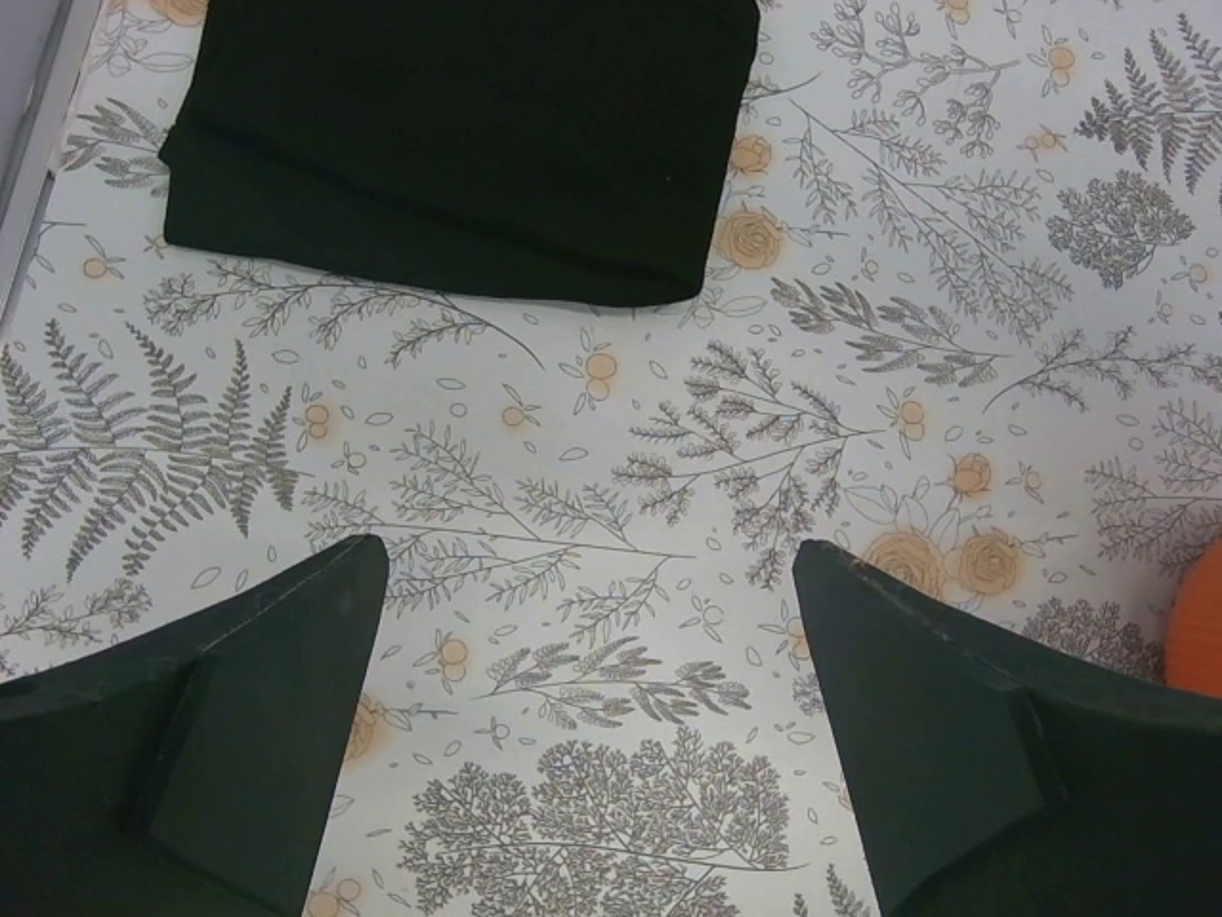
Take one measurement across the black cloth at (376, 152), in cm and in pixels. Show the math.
Real size: about 23.0 cm
Endpoints: (161, 152), (728, 152)
Size in the image = 728 - 161 = 567 px
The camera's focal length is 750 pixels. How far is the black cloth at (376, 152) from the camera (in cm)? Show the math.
Distance from the camera = focal length * real size / size in the image = 750 * 23.0 / 567 = 30.4 cm
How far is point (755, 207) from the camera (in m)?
0.33
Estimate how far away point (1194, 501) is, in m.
0.34
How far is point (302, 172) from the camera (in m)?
0.30
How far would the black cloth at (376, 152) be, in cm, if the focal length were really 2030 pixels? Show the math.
Distance from the camera = focal length * real size / size in the image = 2030 * 23.0 / 567 = 82.3 cm
